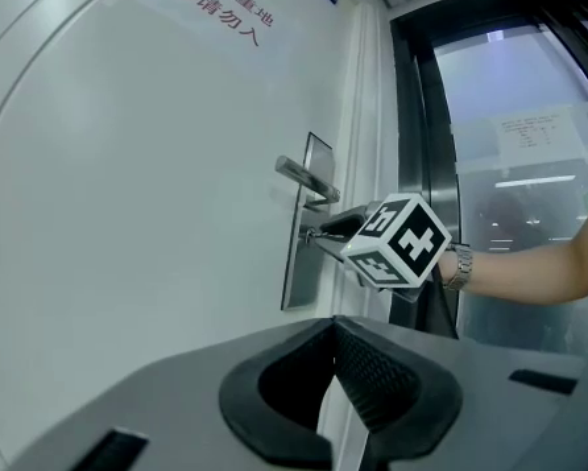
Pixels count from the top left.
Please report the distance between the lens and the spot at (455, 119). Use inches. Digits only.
21.6
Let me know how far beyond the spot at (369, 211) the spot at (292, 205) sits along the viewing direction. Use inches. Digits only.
2.9
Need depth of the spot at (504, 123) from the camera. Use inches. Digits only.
16.0
